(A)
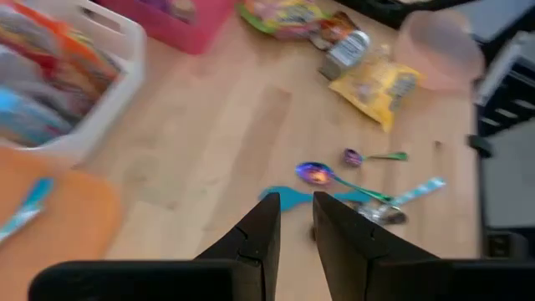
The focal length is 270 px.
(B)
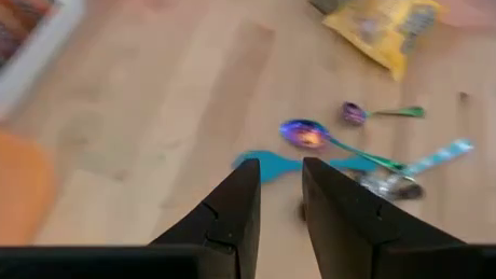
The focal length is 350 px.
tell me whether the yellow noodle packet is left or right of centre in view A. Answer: right
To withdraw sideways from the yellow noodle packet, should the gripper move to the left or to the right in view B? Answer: left
